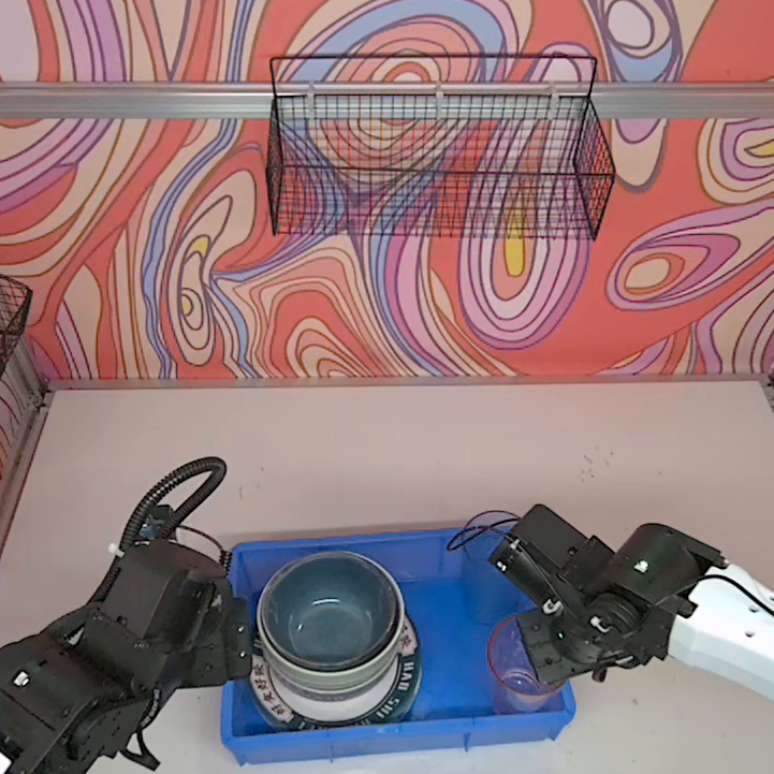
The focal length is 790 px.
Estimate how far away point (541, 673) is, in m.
0.692
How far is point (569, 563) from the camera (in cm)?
60.0
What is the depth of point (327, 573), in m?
0.871
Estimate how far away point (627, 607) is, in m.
0.532
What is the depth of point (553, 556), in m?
0.602
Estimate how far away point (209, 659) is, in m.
0.633
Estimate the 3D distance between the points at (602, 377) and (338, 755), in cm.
75.5
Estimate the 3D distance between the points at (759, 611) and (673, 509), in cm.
62.1
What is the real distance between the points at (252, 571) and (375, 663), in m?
0.231
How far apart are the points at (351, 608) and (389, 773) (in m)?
0.183
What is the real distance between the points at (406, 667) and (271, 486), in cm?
34.6
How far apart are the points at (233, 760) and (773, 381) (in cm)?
102.7
